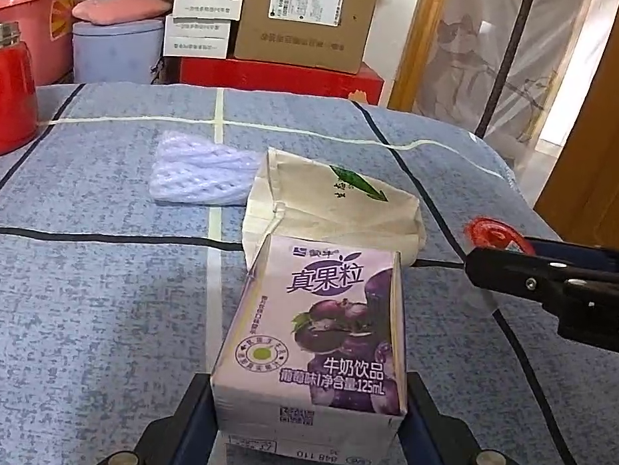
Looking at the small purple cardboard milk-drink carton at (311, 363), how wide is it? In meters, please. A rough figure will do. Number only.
0.05
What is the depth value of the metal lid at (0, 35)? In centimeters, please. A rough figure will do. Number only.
21
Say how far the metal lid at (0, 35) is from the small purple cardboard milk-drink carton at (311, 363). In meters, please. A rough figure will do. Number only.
0.33
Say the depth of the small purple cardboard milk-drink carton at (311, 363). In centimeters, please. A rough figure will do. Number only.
11
